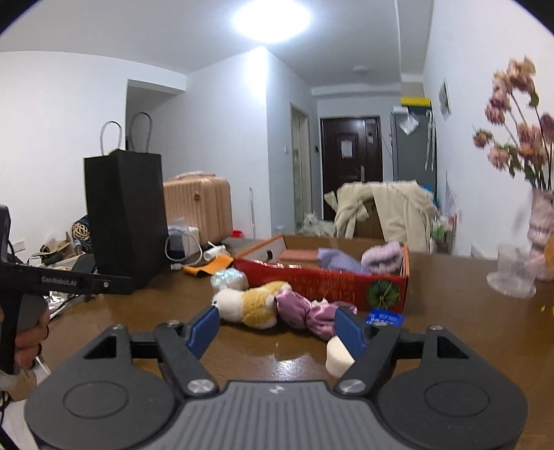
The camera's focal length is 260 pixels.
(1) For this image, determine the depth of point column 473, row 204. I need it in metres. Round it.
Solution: 1.27
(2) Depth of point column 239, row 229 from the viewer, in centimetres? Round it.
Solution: 331
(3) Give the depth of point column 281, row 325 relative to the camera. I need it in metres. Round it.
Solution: 0.39
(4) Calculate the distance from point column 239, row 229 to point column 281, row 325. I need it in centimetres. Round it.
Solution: 299
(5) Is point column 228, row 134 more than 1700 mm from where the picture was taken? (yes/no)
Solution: yes
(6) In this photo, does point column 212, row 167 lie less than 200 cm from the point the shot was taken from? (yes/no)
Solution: no
